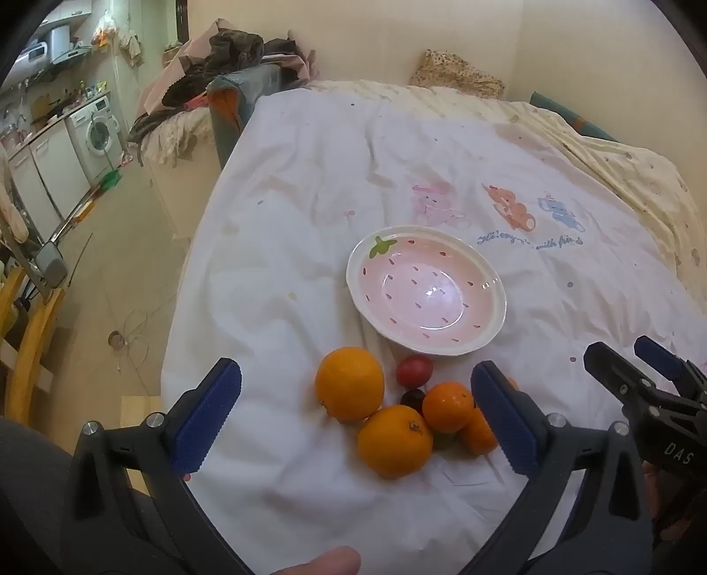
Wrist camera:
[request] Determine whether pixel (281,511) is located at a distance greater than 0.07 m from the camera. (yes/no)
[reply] Yes.
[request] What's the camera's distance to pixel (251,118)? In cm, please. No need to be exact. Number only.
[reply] 43
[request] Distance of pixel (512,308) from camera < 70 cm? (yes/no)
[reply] Yes.
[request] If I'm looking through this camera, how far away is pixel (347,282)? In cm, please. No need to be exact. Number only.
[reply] 29
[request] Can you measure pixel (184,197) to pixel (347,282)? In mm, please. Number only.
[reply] 779
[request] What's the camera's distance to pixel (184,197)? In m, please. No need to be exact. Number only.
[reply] 0.75
